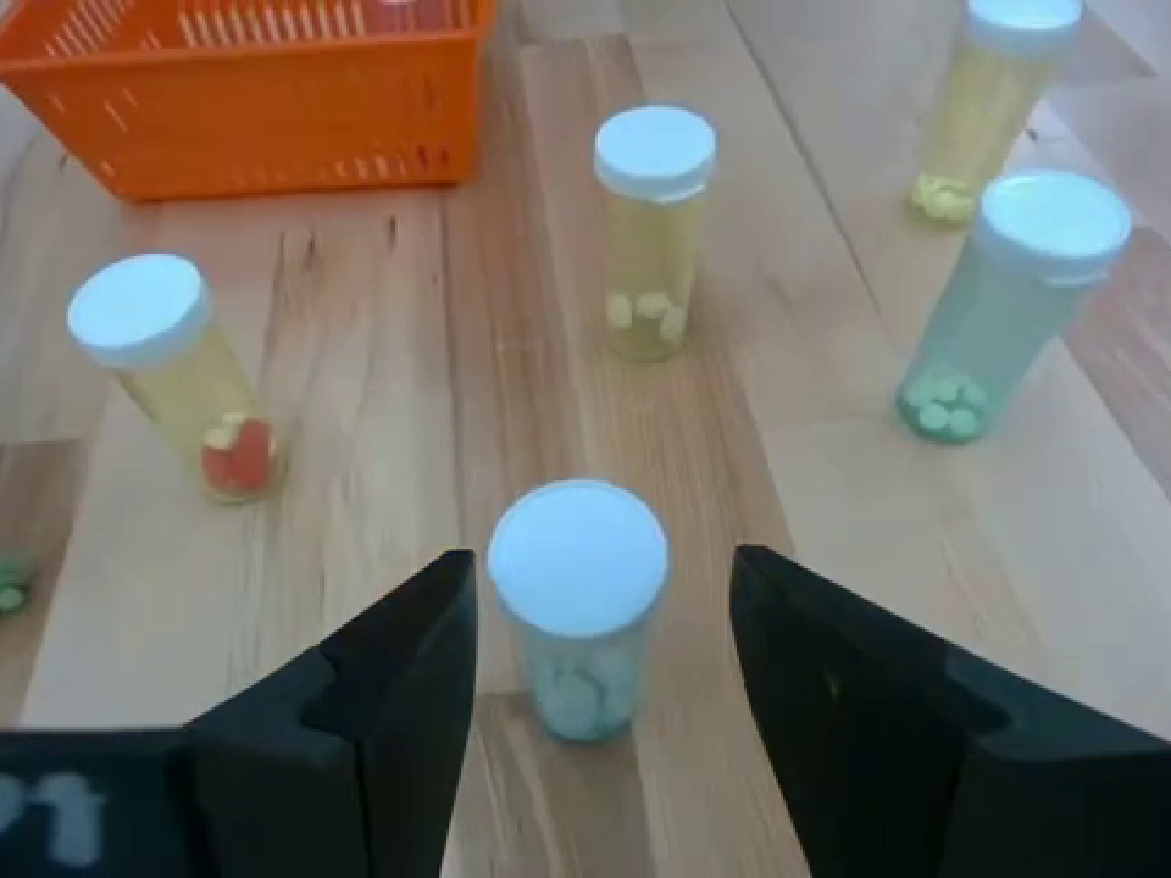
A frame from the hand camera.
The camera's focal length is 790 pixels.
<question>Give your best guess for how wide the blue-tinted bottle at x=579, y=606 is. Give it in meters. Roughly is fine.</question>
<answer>0.02 meters.</answer>
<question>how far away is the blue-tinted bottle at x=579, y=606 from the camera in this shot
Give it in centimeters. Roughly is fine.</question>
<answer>11 centimeters.</answer>
